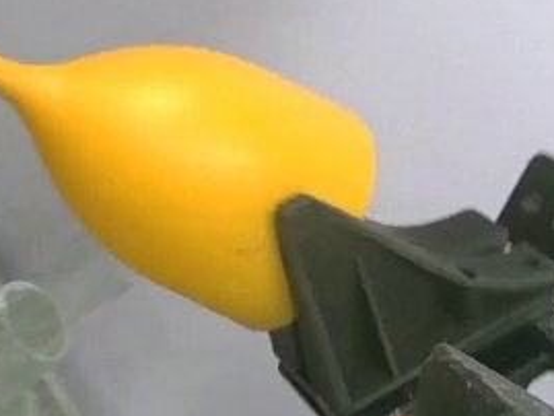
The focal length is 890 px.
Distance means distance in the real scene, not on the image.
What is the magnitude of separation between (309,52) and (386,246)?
18.70 inches

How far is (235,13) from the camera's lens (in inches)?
30.16

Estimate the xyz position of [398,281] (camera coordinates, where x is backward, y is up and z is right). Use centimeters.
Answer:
(-30.2, -2.5, 4.0)

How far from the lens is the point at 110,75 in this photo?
265 mm

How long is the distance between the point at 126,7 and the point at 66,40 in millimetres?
70

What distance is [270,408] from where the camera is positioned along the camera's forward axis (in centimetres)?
79.4

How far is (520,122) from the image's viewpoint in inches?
27.43

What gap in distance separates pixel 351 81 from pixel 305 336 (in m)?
0.467

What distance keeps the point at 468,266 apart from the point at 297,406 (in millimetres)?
496

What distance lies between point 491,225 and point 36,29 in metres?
0.601

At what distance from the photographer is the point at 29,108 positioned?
256 millimetres

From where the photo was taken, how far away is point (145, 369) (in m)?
0.836

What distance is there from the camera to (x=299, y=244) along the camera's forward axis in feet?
0.907

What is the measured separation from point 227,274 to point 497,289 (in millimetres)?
99

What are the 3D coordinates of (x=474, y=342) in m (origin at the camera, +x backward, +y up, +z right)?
(-0.322, -0.048, 0.070)

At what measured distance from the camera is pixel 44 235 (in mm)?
856

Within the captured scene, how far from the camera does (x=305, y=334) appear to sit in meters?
0.296

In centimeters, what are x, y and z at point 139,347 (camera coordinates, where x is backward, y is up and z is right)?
(-83.6, -13.3, -13.3)
